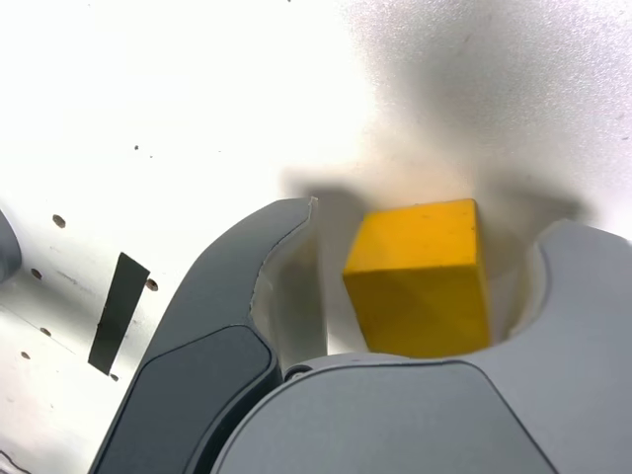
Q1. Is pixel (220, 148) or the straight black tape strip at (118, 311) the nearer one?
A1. pixel (220, 148)

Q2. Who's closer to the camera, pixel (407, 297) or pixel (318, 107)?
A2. pixel (407, 297)

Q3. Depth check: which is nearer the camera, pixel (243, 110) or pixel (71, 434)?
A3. pixel (243, 110)

